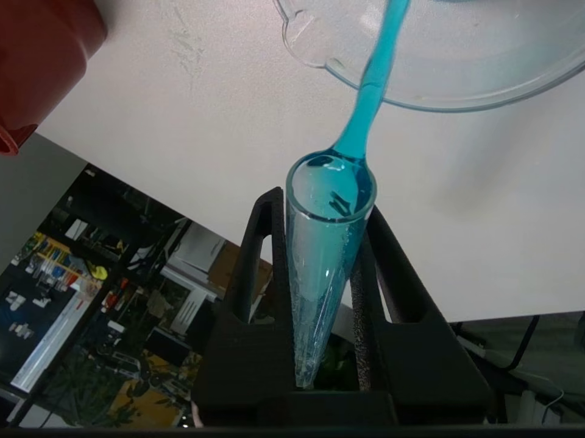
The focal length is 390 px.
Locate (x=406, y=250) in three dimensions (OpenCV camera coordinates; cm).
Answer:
(8.7, 2.4, 30.2)

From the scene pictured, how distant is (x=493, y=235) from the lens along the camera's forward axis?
23.6 centimetres

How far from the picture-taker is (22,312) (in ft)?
11.971

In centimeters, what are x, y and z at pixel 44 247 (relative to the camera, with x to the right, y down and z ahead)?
(-130.9, 14.9, 202.4)

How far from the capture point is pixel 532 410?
110.81 inches

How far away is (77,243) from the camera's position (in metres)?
1.946

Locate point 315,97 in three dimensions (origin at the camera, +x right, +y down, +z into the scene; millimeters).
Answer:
(12, -63, 205)

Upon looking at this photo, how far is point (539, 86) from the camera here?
4.12 inches

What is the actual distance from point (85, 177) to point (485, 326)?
2.109m

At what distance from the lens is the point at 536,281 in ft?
0.843

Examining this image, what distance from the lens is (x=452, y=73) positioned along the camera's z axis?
5.20 inches

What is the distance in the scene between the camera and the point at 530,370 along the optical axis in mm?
2419

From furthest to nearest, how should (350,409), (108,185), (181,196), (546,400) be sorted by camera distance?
(546,400) → (108,185) → (181,196) → (350,409)

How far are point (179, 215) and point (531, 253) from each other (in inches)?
52.83

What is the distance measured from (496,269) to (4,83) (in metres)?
0.302

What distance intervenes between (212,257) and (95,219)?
126.8 cm

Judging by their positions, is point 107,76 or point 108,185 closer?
point 107,76

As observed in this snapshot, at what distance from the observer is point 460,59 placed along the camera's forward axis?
13.7 cm

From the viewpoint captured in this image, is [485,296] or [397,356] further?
[485,296]

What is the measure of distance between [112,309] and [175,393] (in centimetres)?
88.3

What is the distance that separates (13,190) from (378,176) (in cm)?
69.5

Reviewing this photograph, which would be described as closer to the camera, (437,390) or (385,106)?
(437,390)

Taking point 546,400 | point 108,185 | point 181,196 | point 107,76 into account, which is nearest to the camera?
point 107,76
